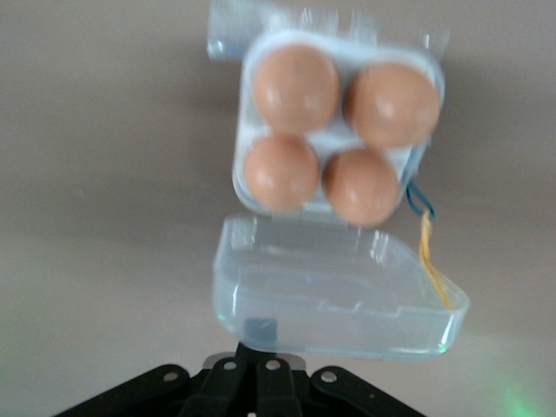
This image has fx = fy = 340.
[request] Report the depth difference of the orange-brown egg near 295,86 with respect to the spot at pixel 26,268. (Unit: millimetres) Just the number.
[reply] -130
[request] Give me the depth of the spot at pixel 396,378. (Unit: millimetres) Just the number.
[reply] 384
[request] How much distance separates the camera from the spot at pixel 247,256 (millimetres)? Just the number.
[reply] 227
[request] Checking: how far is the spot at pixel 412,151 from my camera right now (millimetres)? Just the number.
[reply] 196
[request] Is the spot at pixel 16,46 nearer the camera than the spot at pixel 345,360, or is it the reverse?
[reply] spot at pixel 16,46
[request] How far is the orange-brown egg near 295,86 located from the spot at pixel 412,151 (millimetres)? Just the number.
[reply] 90
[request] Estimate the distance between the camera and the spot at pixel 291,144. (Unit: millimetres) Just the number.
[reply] 169
